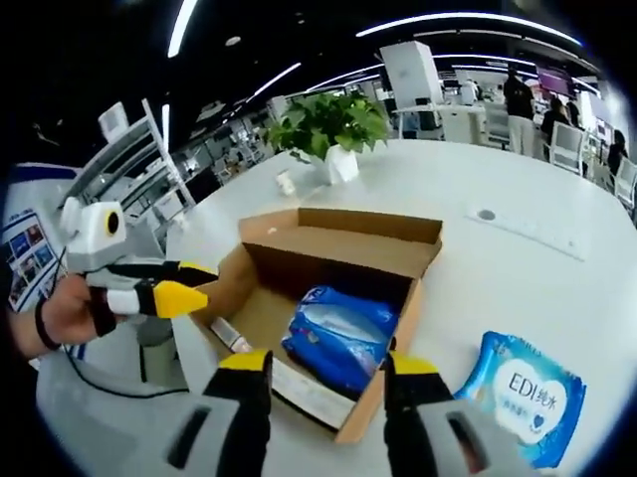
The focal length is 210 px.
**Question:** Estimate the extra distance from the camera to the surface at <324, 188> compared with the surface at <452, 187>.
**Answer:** 20.6 cm

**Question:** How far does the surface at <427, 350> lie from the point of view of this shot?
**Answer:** 20.4 cm

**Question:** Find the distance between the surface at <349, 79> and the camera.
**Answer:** 446.3 cm

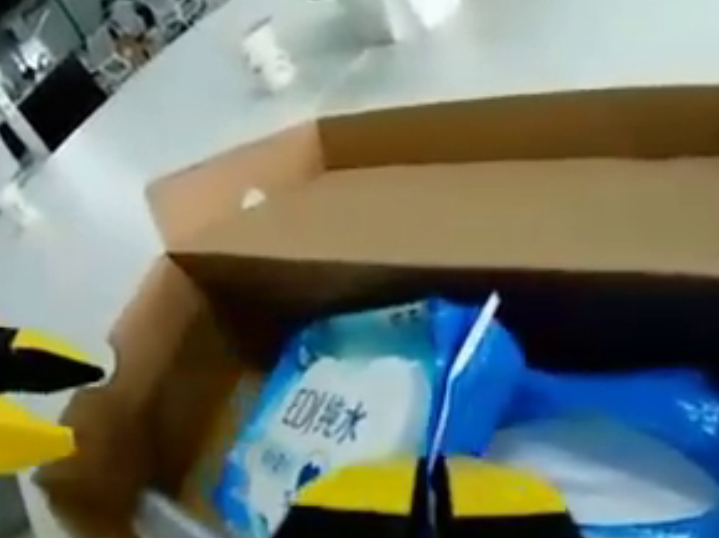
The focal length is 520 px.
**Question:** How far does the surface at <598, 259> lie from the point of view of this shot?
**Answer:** 14.8 cm

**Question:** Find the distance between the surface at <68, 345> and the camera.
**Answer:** 22.3 cm

